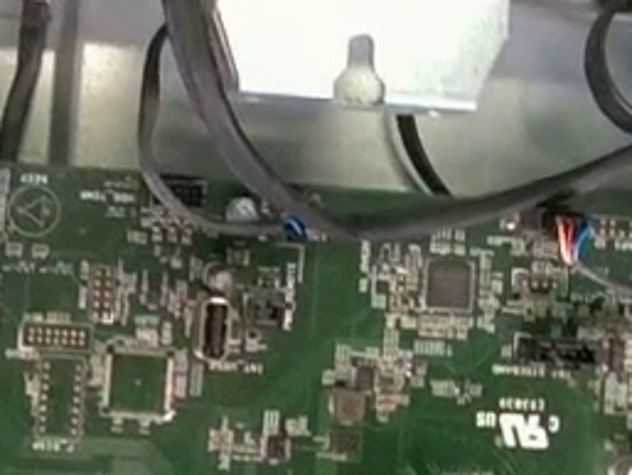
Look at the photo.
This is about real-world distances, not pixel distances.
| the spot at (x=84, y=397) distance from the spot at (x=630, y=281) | 137 millimeters. |
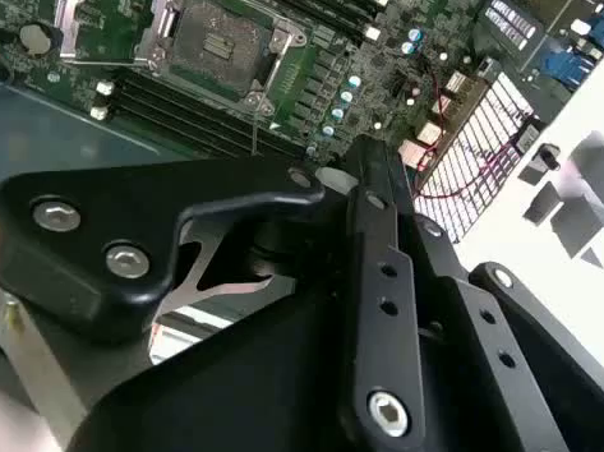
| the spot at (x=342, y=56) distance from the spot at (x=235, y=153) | 109 millimeters. |
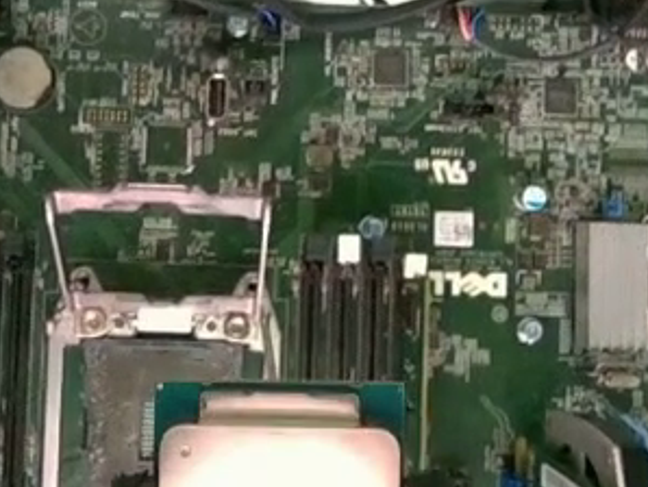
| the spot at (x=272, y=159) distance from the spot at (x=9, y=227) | 90 millimeters. |
